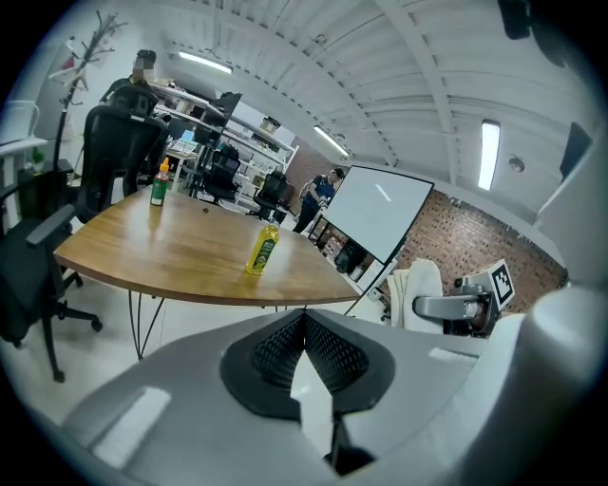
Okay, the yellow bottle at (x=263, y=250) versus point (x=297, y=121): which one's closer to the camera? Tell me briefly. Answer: The yellow bottle at (x=263, y=250), it seems.
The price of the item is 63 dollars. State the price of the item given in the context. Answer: The item costs 63 dollars.
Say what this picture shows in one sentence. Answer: The picture shows a gripper facing a wooden table with two bottles on it, in a room with office chairs, shelves and a whiteboard.
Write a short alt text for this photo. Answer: Fisheye view of a gripper in front of a wooden table with two bottles in an office.
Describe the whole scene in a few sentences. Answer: A wide fisheye view shows an office or workshop with a wooden table holding two bottles, one yellow and one green with an orange top. Black office chairs, cluttered shelves, a whiteboard and a brick wall surround it, and two people are in the background. A gripper with dark, textured fingers is in the foreground.
